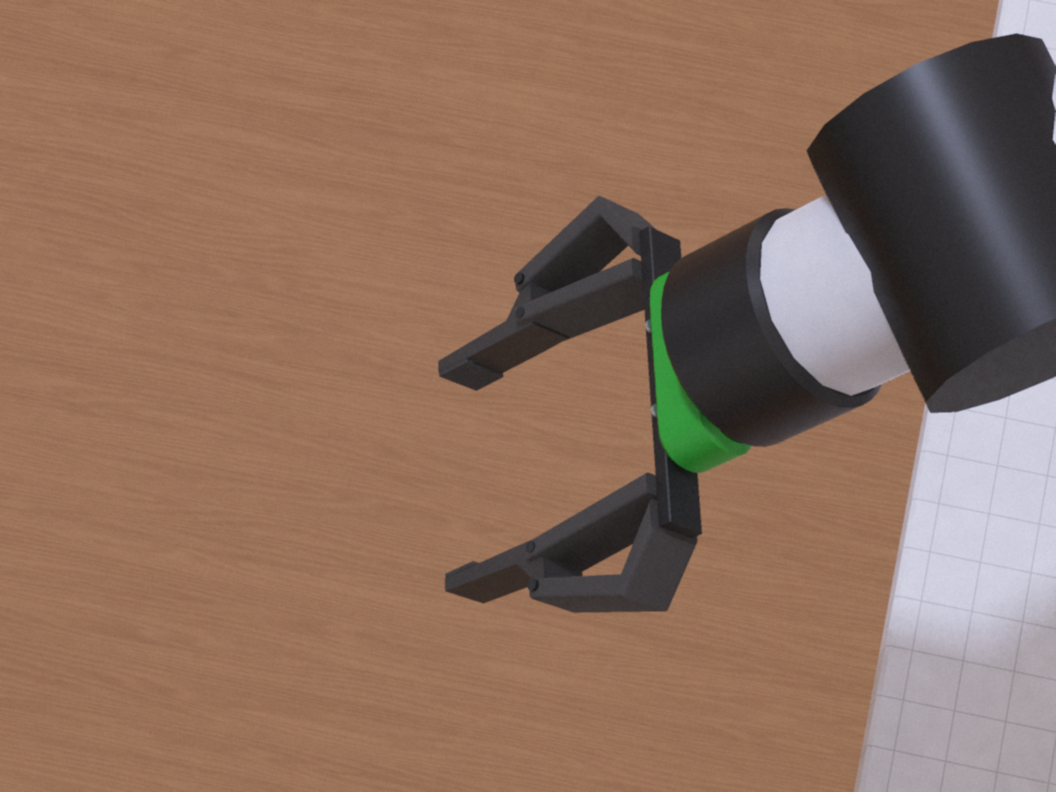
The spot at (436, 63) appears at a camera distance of 211 centimeters.
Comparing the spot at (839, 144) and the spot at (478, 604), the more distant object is the spot at (478, 604).
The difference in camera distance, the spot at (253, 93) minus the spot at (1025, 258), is 121 centimeters.
